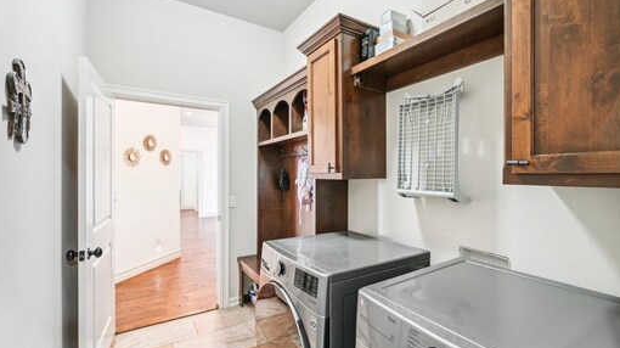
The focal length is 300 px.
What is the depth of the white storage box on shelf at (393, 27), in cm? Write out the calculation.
Opposite edges: (379, 28), (407, 27)
Physical span ≈ 15.6 cm
Span in the image = √((407 − 379)² + (28 − 27)²) = 28 px
Depth = focal length × physical span ÷ span in the image = 300 × 15.6 ÷ 28 = 167.1 cm
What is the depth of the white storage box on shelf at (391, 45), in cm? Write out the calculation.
Opposite edges: (374, 54), (405, 39)
Physical span ≈ 18.1 cm
Span in the image = √((405 − 374)² + (54 − 39)²) = 34 px
Depth = focal length × physical span ÷ span in the image = 300 × 18.1 ÷ 34 = 159.7 cm
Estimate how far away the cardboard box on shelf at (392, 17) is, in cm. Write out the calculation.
Opposite edges: (380, 18), (406, 15)
Physical span ≈ 14.2 cm
Span in the image = √((406 − 380)² + (18 − 15)²) = 26 px
Depth = focal length × physical span ÷ span in the image = 300 × 14.2 ÷ 26 = 163.8 cm
